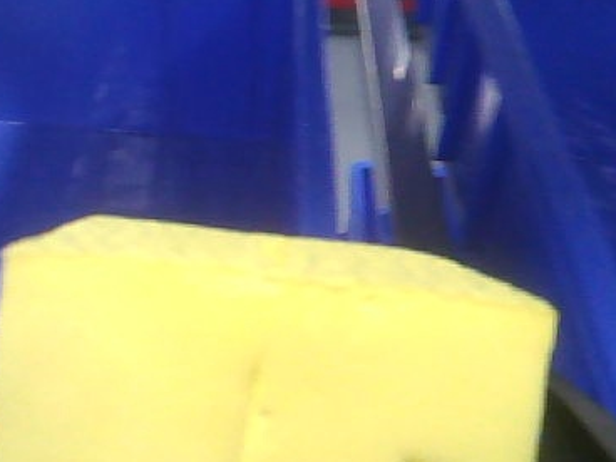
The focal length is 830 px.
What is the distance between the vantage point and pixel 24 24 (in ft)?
1.930

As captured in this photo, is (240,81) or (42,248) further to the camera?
(240,81)

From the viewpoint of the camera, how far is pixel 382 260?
93 millimetres

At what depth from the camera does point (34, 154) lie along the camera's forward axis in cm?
61.9

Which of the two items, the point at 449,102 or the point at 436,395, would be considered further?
the point at 449,102

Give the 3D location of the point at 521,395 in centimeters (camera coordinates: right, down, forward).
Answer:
(2.1, 1.6, 8.6)

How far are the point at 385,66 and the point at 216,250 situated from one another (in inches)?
25.92

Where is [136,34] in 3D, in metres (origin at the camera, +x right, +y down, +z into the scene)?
(-0.126, -0.145, 0.597)

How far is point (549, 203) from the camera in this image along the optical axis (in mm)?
391

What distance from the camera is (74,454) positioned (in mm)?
78

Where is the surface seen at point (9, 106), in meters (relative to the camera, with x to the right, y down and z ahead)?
(-0.234, -0.098, 0.631)

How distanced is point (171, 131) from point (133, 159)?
1.74 inches

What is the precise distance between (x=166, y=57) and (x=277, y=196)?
133 millimetres

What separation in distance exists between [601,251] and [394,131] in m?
0.298

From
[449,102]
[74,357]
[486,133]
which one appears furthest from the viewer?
[449,102]

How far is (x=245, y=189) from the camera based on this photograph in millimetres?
612

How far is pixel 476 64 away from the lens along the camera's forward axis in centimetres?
54.1

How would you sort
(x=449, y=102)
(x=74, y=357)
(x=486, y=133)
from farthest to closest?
1. (x=449, y=102)
2. (x=486, y=133)
3. (x=74, y=357)

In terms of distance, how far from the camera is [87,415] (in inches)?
3.07

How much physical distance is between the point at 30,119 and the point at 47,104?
21mm

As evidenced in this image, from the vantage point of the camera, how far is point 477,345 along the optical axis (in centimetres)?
8.4

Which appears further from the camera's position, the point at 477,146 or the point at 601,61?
the point at 601,61

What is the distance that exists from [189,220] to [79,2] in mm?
175
